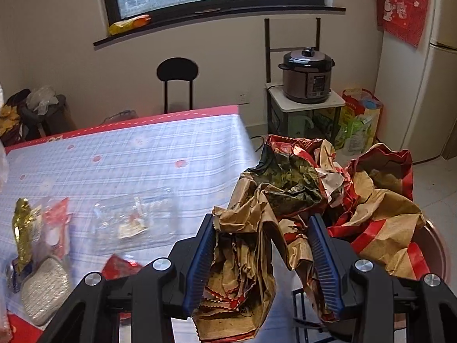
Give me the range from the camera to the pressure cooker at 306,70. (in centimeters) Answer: Approximately 112.7 centimeters.
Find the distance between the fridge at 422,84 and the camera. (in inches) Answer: About 42.4 inches from the camera.
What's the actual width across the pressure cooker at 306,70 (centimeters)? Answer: About 25.2 centimeters, judging by the image.
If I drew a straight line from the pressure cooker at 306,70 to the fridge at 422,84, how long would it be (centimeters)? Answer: About 67.1 centimeters, straight-line.
